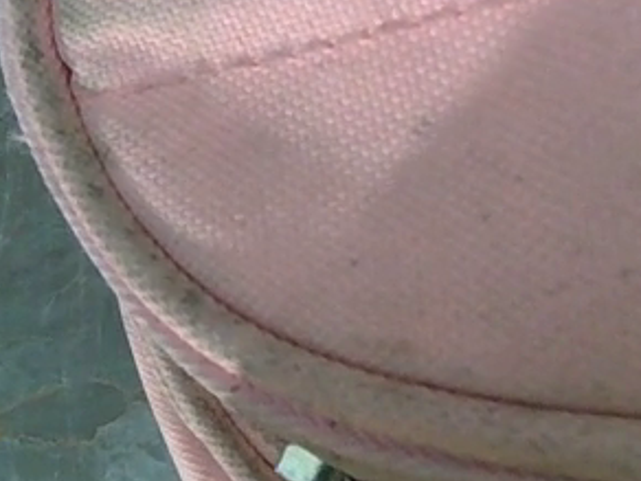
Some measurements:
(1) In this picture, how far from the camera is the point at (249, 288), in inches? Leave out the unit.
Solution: 3.4
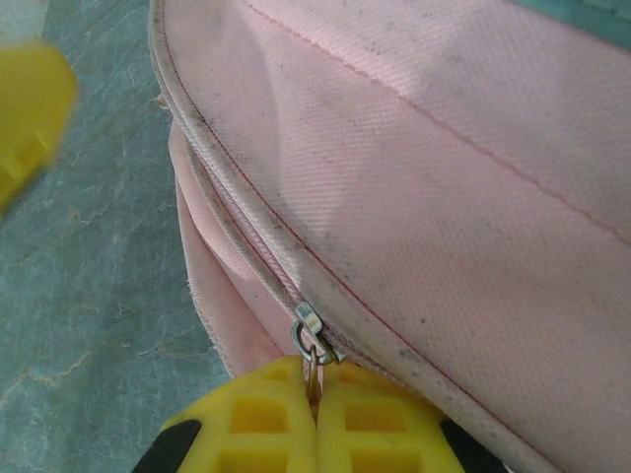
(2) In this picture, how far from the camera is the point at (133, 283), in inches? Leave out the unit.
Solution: 11.5
